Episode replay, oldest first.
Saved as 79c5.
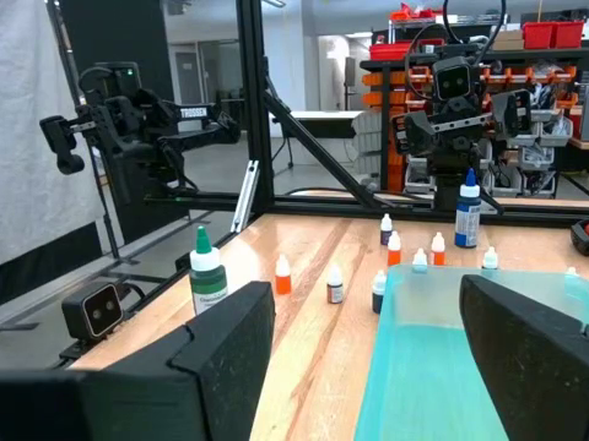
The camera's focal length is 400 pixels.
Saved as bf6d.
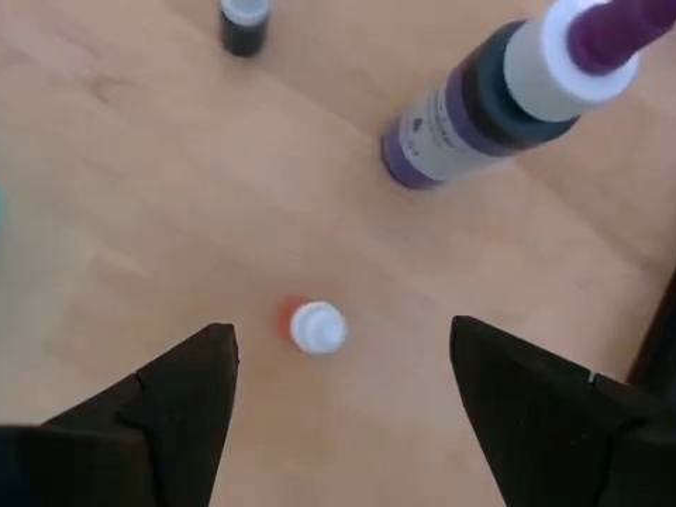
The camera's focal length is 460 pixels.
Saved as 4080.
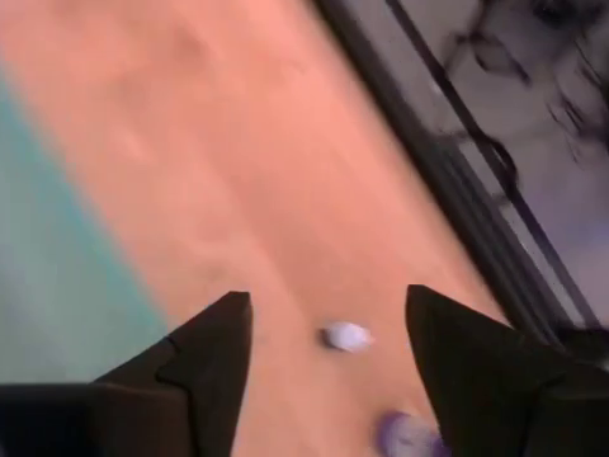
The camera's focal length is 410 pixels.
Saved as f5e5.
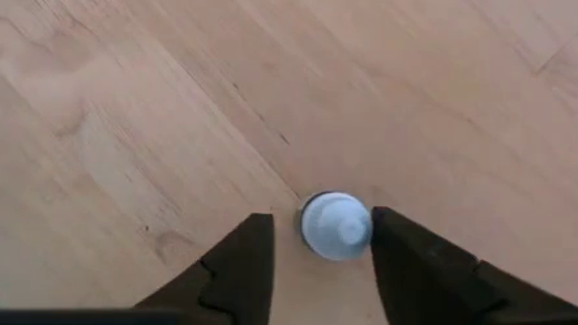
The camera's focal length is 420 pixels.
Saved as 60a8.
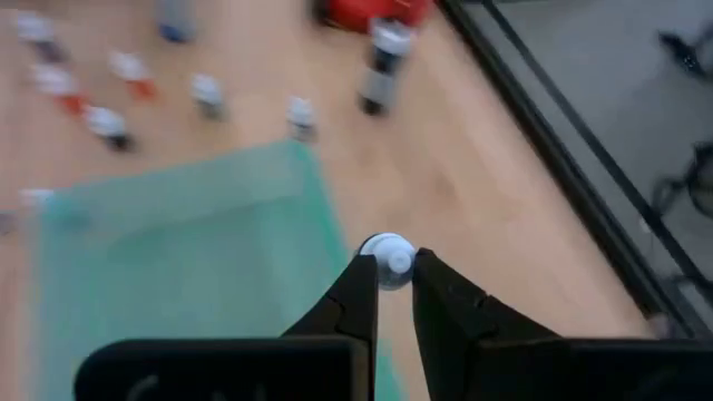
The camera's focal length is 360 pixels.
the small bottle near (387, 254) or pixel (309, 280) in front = The small bottle near (387, 254)
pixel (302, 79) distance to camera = 0.4 m
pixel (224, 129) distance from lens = 0.3 m
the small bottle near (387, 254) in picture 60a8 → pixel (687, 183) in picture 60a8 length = 1.8 m
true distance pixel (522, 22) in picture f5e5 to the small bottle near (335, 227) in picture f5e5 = 0.1 m
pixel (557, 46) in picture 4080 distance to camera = 2.0 m
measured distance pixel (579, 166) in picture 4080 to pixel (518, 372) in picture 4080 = 2.1 m
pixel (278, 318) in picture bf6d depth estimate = 0.2 m
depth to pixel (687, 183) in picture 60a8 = 1.4 m
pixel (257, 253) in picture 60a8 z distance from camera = 0.3 m
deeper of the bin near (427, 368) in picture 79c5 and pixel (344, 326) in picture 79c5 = Pixel (344, 326) in picture 79c5
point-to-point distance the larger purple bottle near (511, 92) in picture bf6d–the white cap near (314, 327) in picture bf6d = 0.1 m
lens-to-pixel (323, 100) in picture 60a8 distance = 0.4 m
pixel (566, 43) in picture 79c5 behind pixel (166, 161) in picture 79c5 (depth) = 0.8 m
